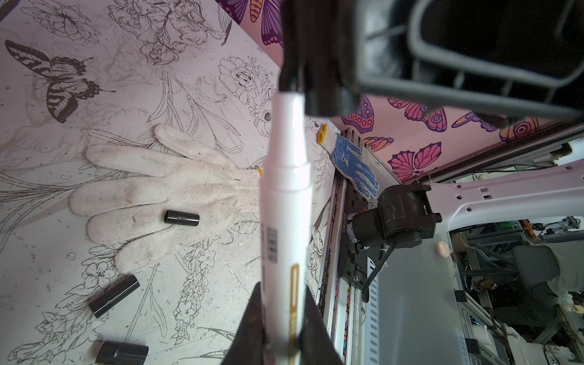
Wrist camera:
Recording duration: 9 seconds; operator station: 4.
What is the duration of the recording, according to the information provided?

The recording lasts 9 seconds.

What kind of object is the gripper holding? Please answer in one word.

Pen

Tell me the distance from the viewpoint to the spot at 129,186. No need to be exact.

about 0.22 meters

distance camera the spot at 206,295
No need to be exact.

about 0.23 meters

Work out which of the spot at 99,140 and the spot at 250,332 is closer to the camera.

the spot at 250,332

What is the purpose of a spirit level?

A spirit level is used to check whether a surface is perfectly horizontal or vertical.

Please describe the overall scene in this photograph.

A gripper holds a white, pen-like object above a pale surface decorated with line drawings of flowers and butterflies. A pale work glove and several short black cylinders lie on that surface. Pink material with butterfly designs, a blue and white glove, and a cluttered area with mechanical parts are visible to the side.

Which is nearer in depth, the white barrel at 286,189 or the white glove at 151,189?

the white barrel

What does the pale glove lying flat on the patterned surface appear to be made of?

It appears to be made of knitted fabric.

